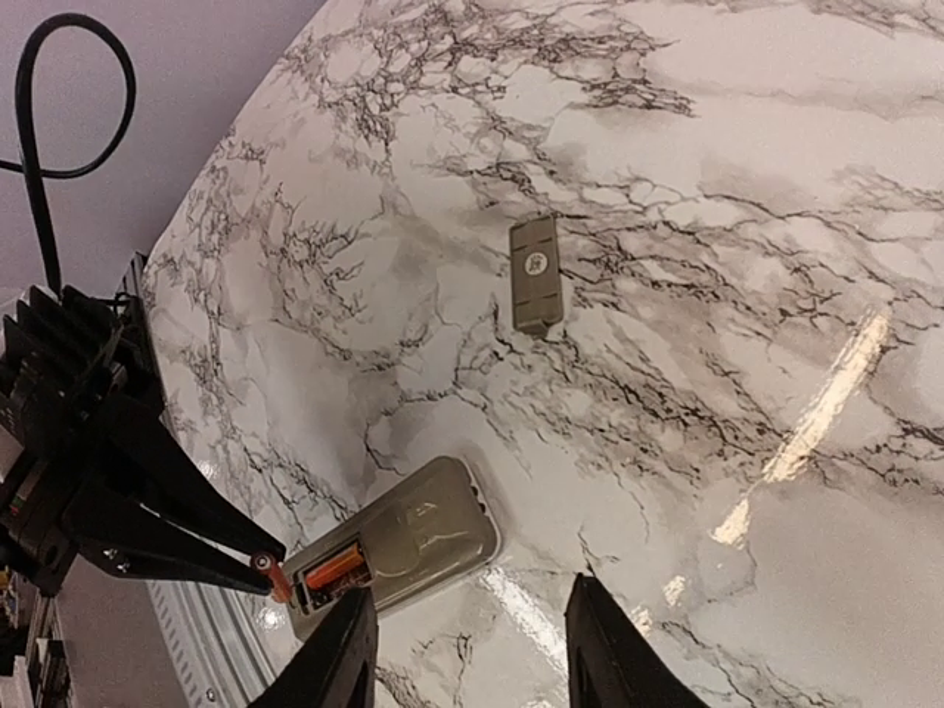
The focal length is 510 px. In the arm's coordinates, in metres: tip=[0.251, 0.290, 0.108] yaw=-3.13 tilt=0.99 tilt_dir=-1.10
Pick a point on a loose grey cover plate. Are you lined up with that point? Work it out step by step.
Loose grey cover plate: at (534, 270)
Going straight down, the gripper lands at: (616, 571)
Error right in the image ≈ -0.024 m
Error up in the image ≈ 0.132 m
Image right, in the arm's axes = (cos(yaw), sin(yaw)) = (cos(-3.13), sin(-3.13)) = (-1.000, -0.012)
Image up, in the arm's axes = (-sin(yaw), cos(yaw)) = (0.012, -1.000)
Move = error right * image right + error up * image up = -0.024 * (-1.000, -0.012) + 0.132 * (0.012, -1.000) = (0.026, -0.132) m
New position = tip + move = (0.251, 0.290) + (0.026, -0.132) = (0.277, 0.158) m
Distance to move = sqrt(0.026^2 + (-0.132)^2) = 0.135 m
Lined up (within 0.02 m)? 0.135 >= 0.02, so no
